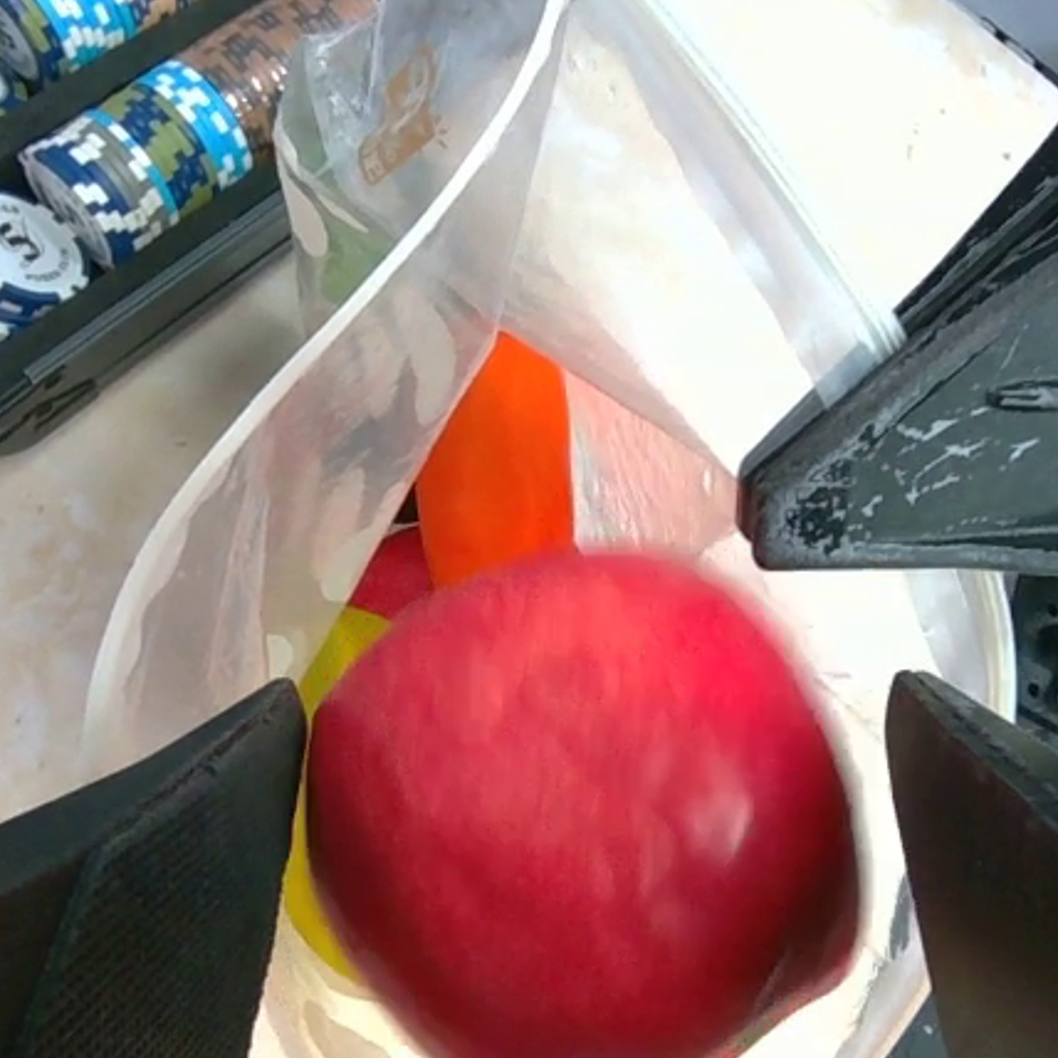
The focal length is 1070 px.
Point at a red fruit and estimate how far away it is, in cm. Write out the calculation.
Pixel: (582, 834)
Edges: (360, 966), (804, 688)
Size in pixels = √((804 − 360)² + (966 − 688)²) = 524 px
Real size ≈ 6.5 cm
Distance from the camera = focal length × real size ÷ size in pixels = 1070 × 6.5 ÷ 524 = 13.3 cm
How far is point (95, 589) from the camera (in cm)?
33.9
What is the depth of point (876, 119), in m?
0.524
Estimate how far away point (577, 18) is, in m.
0.128
